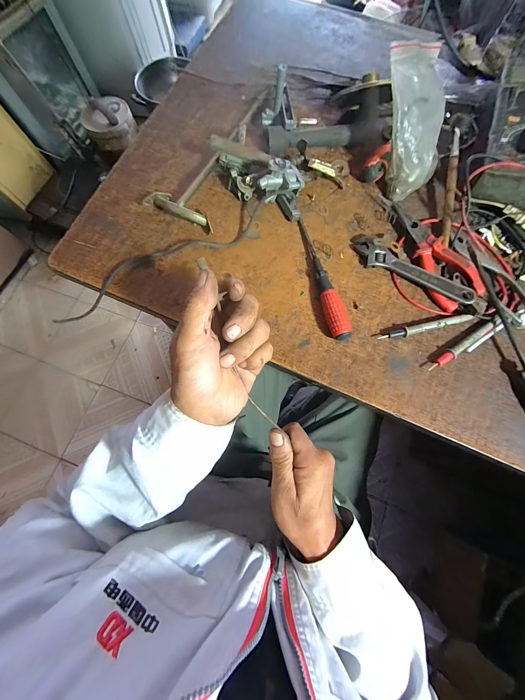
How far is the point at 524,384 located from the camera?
286 millimetres

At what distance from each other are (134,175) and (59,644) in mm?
461

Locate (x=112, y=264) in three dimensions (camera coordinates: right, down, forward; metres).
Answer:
(-0.182, -0.104, 0.323)

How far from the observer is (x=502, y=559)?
83.2cm

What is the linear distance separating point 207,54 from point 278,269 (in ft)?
1.25

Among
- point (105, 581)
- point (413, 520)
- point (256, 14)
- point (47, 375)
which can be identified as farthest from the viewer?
point (47, 375)

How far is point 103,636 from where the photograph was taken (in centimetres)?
17.9

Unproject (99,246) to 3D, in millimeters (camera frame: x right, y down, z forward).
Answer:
(-203, -128, 331)

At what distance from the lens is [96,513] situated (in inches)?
10.42

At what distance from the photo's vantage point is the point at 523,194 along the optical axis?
1.034 feet

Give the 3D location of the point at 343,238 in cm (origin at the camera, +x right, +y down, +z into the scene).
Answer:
(10.3, -14.2, 34.0)

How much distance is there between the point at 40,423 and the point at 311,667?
1.27m

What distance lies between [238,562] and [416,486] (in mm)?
1018

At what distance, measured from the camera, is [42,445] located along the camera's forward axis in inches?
41.42

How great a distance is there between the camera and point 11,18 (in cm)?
94.4

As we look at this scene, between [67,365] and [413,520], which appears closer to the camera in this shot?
[413,520]

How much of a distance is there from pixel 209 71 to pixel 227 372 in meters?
0.47

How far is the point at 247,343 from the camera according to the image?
227mm

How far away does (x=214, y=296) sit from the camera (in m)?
0.22

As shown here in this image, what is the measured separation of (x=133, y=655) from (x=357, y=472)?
43.0cm

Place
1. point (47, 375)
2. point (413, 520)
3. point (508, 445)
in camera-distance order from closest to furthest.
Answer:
point (508, 445), point (413, 520), point (47, 375)

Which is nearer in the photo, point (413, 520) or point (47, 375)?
point (413, 520)

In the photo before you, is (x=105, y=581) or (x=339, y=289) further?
(x=339, y=289)
